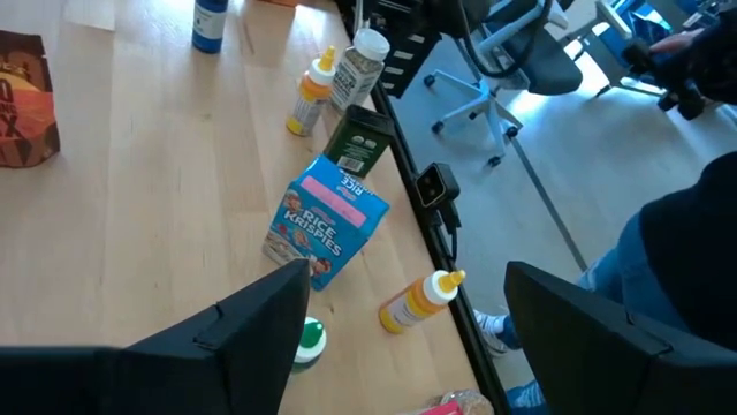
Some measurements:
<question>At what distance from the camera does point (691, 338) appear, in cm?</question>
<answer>6.3 cm.</answer>
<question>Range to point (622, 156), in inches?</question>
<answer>117.4 in.</answer>
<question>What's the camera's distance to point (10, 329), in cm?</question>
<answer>25.6 cm.</answer>
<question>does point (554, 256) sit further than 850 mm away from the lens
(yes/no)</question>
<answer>Yes.</answer>
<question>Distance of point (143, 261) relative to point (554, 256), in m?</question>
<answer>1.985 m.</answer>
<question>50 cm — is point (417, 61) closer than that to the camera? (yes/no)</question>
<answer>No.</answer>
